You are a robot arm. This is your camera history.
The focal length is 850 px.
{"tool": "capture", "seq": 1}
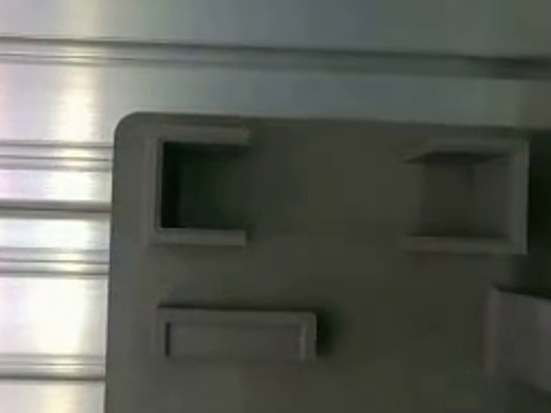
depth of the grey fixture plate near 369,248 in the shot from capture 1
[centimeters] 31.9 centimetres.
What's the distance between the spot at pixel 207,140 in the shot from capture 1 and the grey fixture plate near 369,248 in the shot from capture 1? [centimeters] 7.8 centimetres.
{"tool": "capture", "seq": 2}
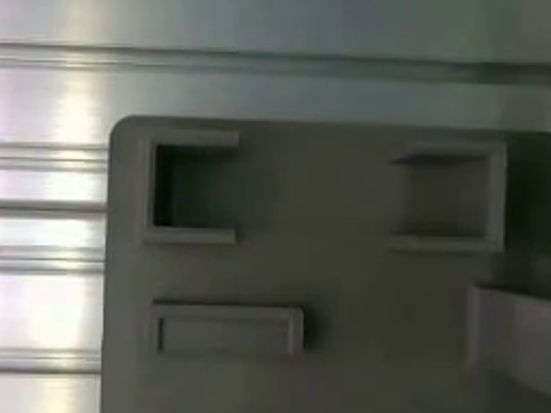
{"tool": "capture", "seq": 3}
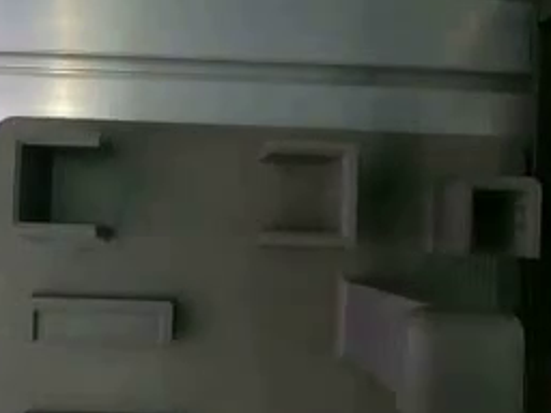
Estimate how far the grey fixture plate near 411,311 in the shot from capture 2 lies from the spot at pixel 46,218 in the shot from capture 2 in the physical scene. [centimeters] 14.7 centimetres.
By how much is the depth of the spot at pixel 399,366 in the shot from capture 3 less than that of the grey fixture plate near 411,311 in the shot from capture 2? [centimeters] 11.0 centimetres.
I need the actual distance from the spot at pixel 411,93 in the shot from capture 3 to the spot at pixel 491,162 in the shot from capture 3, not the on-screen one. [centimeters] 4.4 centimetres.
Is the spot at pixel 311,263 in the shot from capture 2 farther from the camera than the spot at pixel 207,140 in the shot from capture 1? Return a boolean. True
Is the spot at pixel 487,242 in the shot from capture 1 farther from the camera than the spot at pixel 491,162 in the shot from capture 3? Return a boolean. False
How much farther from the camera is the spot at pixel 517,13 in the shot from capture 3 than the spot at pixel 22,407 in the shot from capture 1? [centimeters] 5.0 centimetres.
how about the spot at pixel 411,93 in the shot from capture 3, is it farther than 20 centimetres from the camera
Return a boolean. True
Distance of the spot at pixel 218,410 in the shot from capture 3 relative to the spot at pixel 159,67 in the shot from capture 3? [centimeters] 14.1 centimetres.
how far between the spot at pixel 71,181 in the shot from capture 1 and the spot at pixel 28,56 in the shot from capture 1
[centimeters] 4.9 centimetres.
